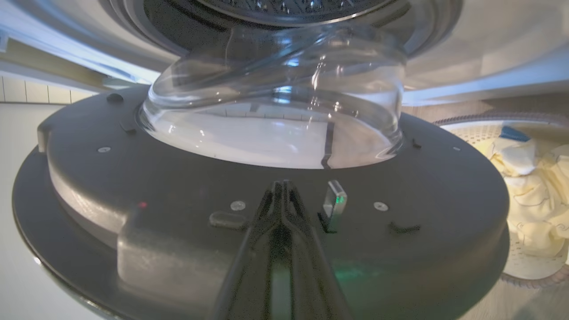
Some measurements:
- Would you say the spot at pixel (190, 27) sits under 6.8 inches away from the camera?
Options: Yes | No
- No
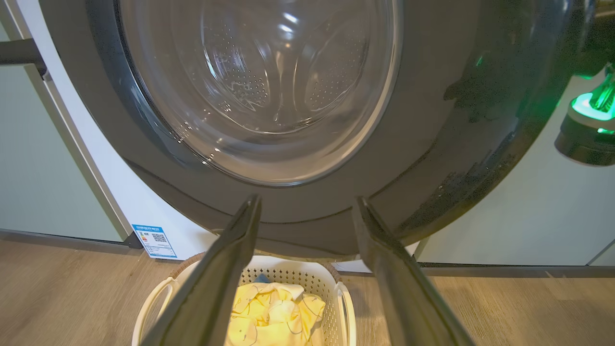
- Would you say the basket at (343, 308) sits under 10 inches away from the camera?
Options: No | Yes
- No
